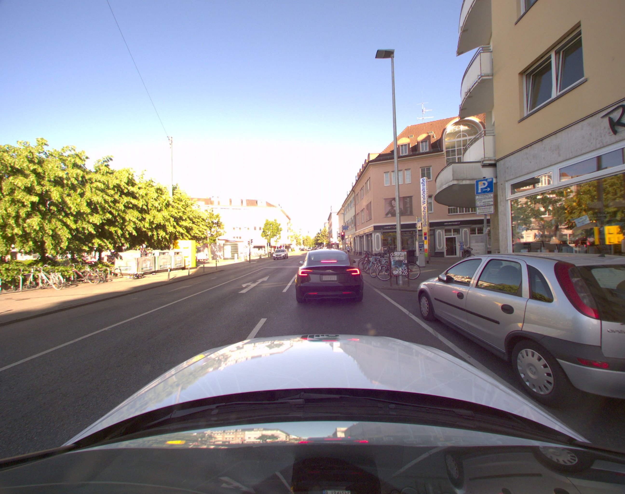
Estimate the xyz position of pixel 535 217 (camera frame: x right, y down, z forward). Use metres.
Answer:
(7.69, -0.96, 8.21)

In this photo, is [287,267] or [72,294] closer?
[72,294]

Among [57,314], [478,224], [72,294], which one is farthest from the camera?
[478,224]

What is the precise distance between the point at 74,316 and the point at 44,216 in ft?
26.4

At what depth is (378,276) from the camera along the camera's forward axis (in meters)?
10.3

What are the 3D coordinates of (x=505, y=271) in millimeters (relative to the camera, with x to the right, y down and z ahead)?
(2324, 312, 2886)

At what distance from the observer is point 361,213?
3510 centimetres

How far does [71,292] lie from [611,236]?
1752cm

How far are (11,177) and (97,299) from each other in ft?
23.0

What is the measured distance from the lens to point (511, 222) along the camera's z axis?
26.4 feet

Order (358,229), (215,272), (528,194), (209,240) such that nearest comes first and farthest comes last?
(528,194)
(215,272)
(209,240)
(358,229)

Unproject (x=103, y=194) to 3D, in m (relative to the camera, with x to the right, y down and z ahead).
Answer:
(-11.52, -2.73, 12.65)

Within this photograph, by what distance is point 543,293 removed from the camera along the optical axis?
232 centimetres

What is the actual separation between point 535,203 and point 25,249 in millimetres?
20191

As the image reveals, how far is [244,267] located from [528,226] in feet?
61.8

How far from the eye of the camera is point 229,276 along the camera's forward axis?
46.0ft

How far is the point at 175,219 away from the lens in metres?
19.5

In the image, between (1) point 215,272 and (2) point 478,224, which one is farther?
(2) point 478,224

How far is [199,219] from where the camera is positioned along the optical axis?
72.9 ft

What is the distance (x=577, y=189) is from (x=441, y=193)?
6.72 metres

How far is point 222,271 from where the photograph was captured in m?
18.3

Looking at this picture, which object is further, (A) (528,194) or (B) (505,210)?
(B) (505,210)

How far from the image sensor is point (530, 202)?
26.9 feet
